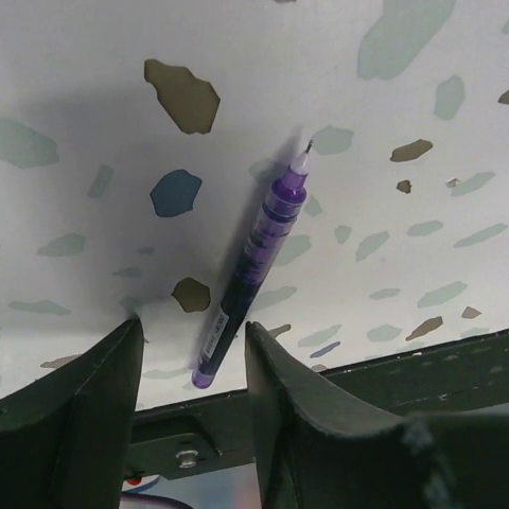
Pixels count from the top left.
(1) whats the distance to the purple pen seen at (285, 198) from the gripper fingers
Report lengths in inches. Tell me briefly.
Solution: 2.6 in from the fingertips.
